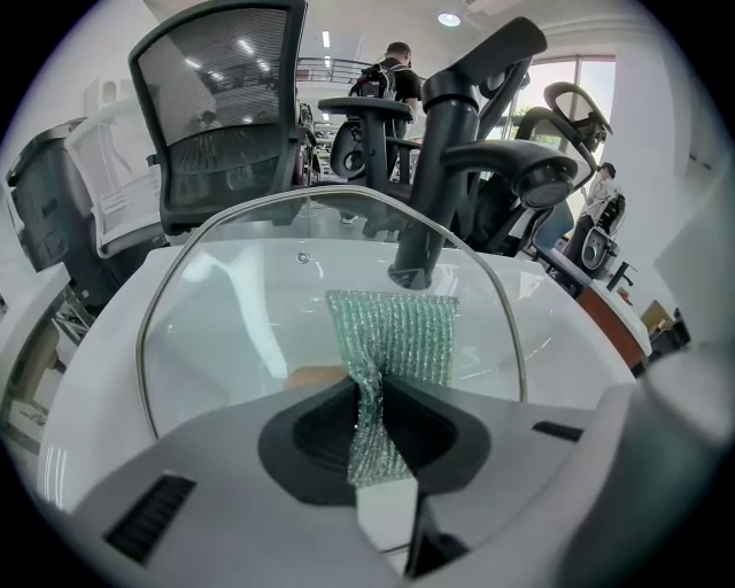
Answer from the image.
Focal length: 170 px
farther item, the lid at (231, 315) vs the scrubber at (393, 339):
the lid
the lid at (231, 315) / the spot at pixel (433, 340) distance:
6 in
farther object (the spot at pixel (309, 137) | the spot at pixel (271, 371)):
the spot at pixel (309, 137)
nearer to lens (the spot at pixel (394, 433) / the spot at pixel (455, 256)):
the spot at pixel (394, 433)
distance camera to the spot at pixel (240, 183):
14 in
